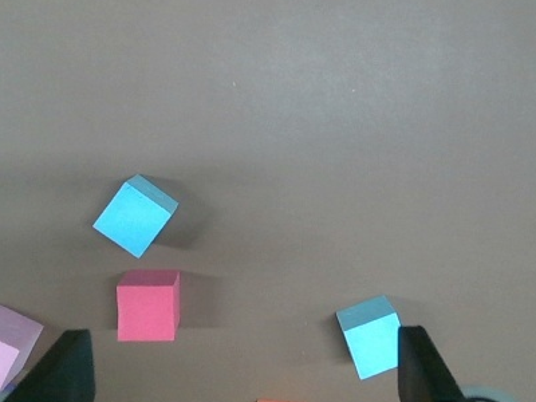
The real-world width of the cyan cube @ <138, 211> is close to six centimetres.
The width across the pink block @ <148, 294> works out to six centimetres.
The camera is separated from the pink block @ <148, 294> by fifty-five centimetres.
